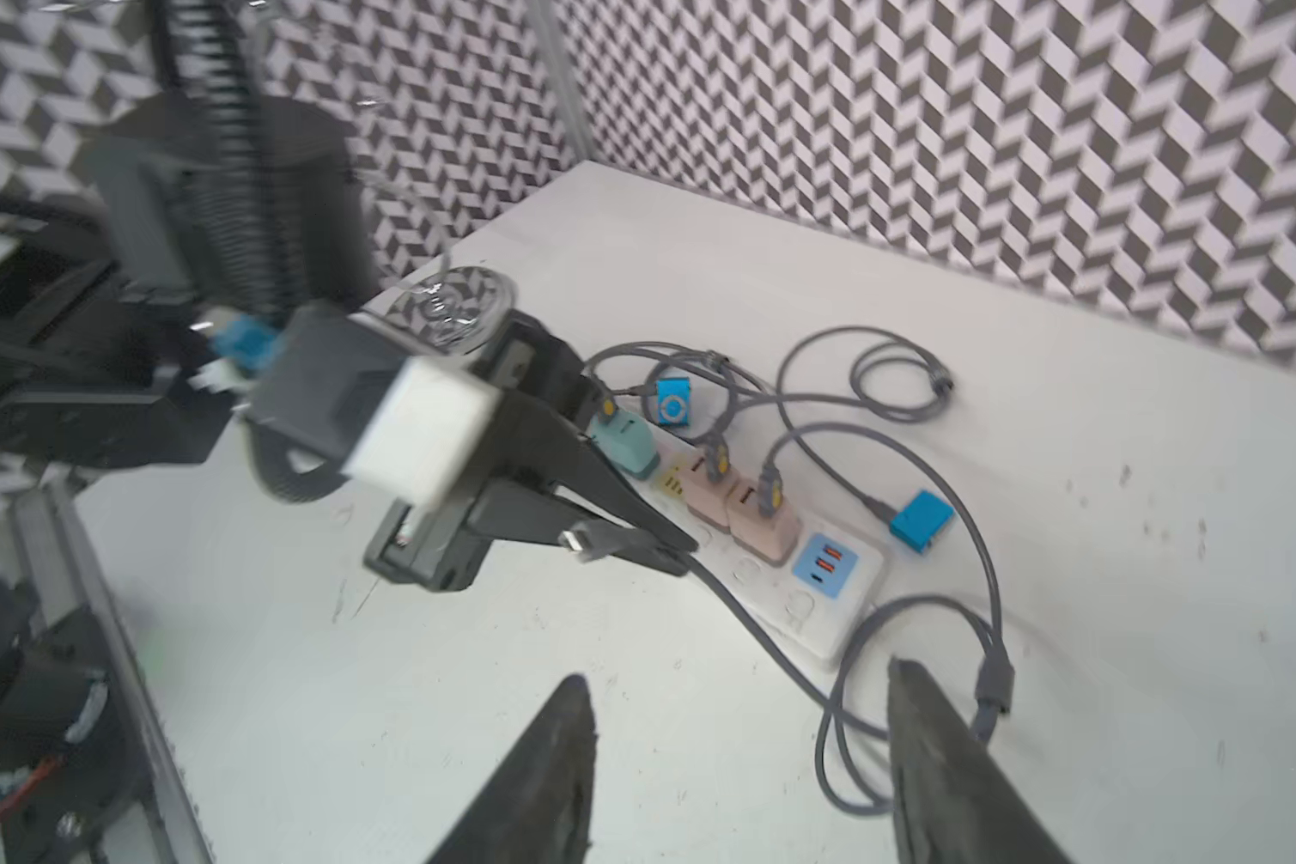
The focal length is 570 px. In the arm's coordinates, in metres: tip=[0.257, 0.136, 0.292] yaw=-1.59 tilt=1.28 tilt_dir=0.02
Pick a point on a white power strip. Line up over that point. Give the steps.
White power strip: at (834, 623)
Going straight down, the gripper lands: below the picture
Error right in the picture ≈ 0.050 m
Error up in the picture ≈ 0.129 m
Picture right, in the arm's axes = (cos(yaw), sin(yaw)) = (cos(-1.59), sin(-1.59)) = (-0.019, -1.000)
Picture up, in the arm's axes = (-sin(yaw), cos(yaw)) = (1.000, -0.019)
Move = error right × picture right + error up × picture up = 0.050 × (-0.019, -1.000) + 0.129 × (1.000, -0.019) = (0.128, -0.052) m
Target = tip + move = (0.257, 0.136) + (0.128, -0.052) = (0.385, 0.084) m
Length of the move = √(0.128² + (-0.052)²) = 0.138 m
Lined up already (within 0.02 m)? 0.138 ≥ 0.02, so no
